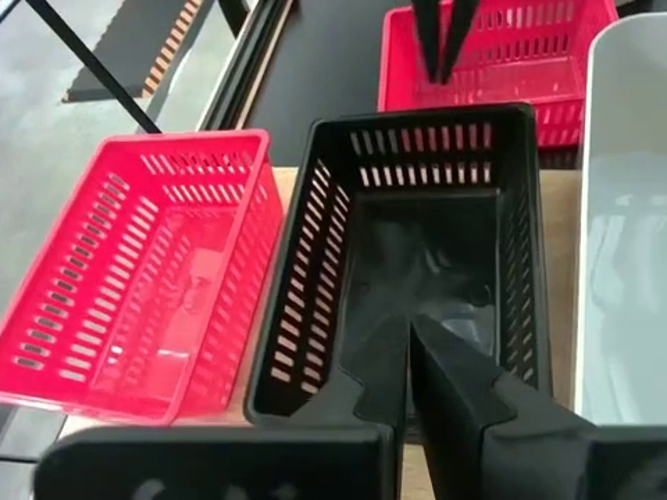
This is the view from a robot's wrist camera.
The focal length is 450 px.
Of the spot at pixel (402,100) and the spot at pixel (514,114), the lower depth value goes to the spot at pixel (514,114).
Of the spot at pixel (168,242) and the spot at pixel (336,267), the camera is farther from the spot at pixel (168,242).
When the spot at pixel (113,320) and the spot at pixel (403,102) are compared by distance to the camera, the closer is the spot at pixel (113,320).
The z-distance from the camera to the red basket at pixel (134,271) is 28 centimeters.
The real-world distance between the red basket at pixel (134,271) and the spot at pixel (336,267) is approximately 13 centimeters.
